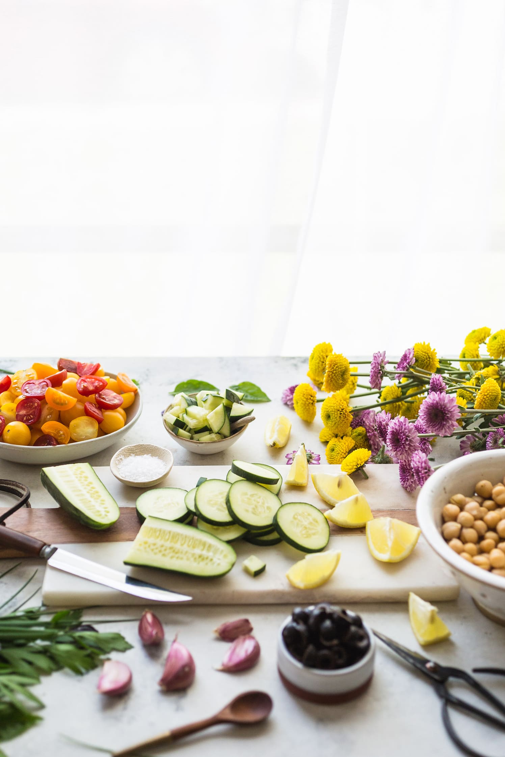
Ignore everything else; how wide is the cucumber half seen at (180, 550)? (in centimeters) approximately 4.4 centimeters
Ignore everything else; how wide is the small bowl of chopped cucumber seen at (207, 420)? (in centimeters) approximately 10.4 centimeters
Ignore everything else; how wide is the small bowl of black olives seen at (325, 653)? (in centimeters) approximately 8.0 centimeters
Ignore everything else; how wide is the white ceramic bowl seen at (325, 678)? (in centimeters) approximately 7.4 centimeters
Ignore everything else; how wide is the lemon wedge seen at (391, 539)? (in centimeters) approximately 4.2 centimeters
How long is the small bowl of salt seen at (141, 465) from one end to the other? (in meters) approximately 0.069 meters
